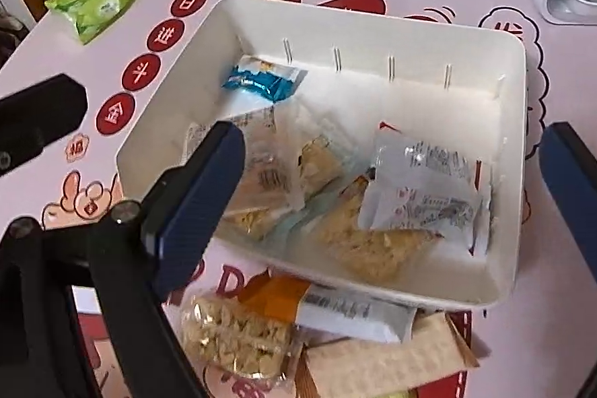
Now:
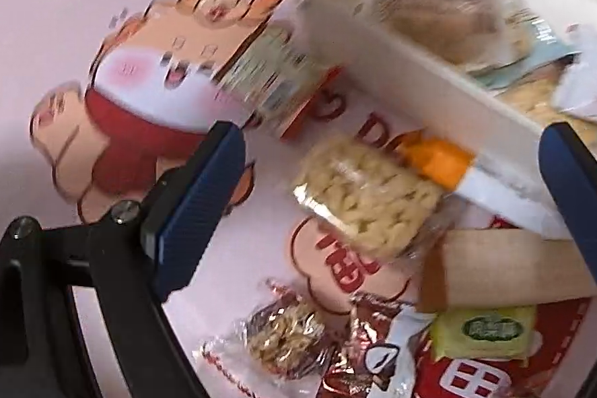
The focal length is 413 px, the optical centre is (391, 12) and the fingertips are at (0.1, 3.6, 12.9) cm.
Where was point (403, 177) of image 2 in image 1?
[254, 320]
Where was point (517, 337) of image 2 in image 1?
out of view
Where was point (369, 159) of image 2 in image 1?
[224, 314]
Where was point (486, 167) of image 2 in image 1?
[316, 297]
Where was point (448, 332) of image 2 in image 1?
out of view
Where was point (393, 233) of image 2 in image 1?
[262, 364]
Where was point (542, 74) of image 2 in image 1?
[353, 192]
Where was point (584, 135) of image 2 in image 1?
[398, 243]
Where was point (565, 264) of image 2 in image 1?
[411, 358]
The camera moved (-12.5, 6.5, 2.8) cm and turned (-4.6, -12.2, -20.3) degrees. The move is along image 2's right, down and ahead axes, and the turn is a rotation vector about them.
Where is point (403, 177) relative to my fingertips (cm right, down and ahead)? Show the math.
Same point in image 1: (254, 320)
Lens distortion: too large to triangulate
Estimated depth ≈ 23.8 cm
Right of the camera ≈ 0.8 cm
Down from the camera ≈ 10.1 cm
Offset = (right, down, depth) - fingertips = (0.8, 10.1, 23.8) - (0.1, 3.6, 12.9) = (0.7, 6.5, 10.9) cm
Would closing now pinch that exact spot? no
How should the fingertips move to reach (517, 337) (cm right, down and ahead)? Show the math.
Same point in image 1: out of view, so can't triangulate
Estimated depth ≈ 17.8 cm
Right of the camera ≈ 7.4 cm
Down from the camera ≈ 19.2 cm
Offset = (right, down, depth) - fingertips = (7.4, 19.2, 17.8) - (0.1, 3.6, 12.9) = (7.3, 15.6, 4.9) cm
Would closing now pinch that exact spot? no
